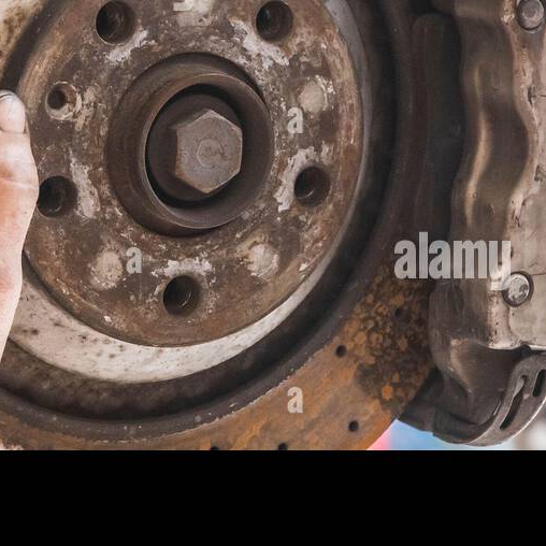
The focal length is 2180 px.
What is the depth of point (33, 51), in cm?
89.7
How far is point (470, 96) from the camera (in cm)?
96.3
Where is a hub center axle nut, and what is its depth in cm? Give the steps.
Location: (197, 152)
Opposite edges: (151, 166), (241, 138)
Span in the image = sqrt((241 - 151)**2 + (166 - 138)**2) = 94 px
Real span ~ 3.9 cm
Distance from the camera = focal length * real span / span in the image = 2180 * 3.9 / 94 = 90.4 cm
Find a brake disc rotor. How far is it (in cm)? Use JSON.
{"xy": [143, 58], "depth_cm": 90.6}
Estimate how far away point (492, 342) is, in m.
0.957
